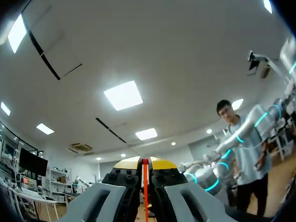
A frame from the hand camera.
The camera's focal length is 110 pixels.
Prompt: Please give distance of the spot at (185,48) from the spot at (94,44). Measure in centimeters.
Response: Around 135.2 centimeters, point to point.

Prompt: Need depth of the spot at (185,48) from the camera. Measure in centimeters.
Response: Maybe 140.8 centimeters.

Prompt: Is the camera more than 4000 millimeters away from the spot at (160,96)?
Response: No

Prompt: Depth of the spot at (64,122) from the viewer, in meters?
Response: Estimated at 2.169 meters.

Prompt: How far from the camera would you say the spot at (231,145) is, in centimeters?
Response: The spot at (231,145) sits about 56.7 centimeters away.

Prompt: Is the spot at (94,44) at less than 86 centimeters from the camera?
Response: No

